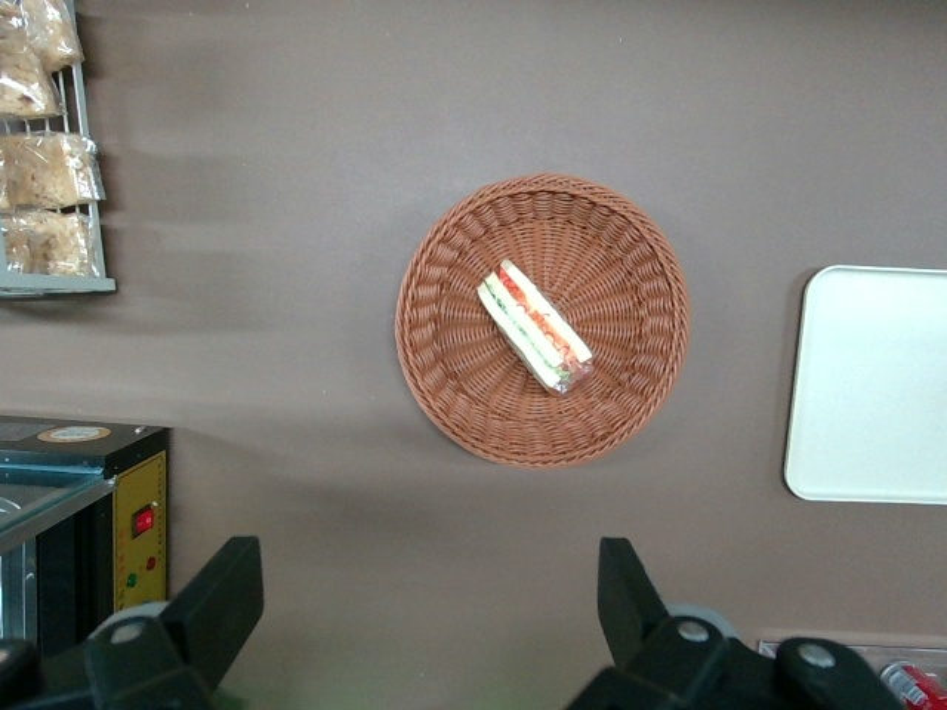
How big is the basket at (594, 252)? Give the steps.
Physical size: about 29.2 cm
Edge pixels: (395, 320), (687, 320)
Size in pixels = 687 - 395 = 292 px
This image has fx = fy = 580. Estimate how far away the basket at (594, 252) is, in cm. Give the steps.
Distance from the camera = focal length * physical size / size in pixels = 580 * 29.2 / 292 = 58.0 cm
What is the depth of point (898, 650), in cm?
68.3
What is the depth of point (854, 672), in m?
0.09
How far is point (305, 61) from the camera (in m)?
0.59
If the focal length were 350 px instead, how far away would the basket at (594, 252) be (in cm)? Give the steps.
Distance from the camera = focal length * physical size / size in pixels = 350 * 29.2 / 292 = 35.0 cm
